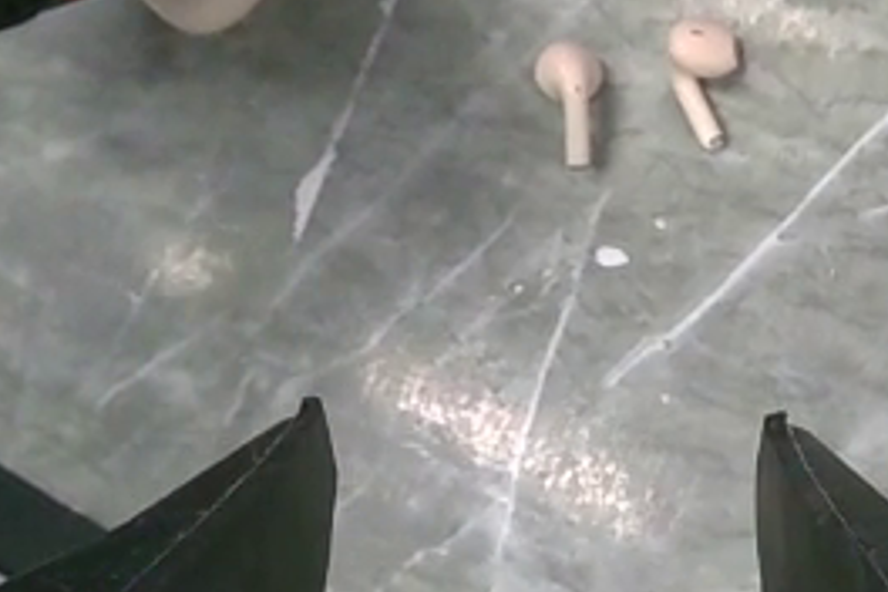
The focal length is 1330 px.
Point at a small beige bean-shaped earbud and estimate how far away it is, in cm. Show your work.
Pixel: (573, 75)
Opposite edges: (570, 42), (570, 166)
Size in the image = 166 − 42 = 124 px
True size ≈ 3.1 cm
Distance from the camera = focal length × true size ÷ size in the image = 1330 × 3.1 ÷ 124 = 33.2 cm
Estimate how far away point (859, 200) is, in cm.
31.9
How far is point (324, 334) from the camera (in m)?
0.362
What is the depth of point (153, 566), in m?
0.099
